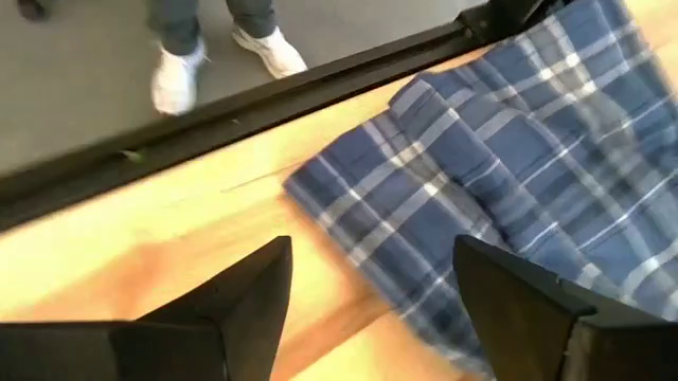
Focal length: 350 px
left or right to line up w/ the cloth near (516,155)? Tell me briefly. Measured against the claw, the cloth near (516,155) lies right.
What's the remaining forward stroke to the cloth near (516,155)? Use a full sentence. For the fingertips to be even with the cloth near (516,155), the arm must advance 2.3 inches.
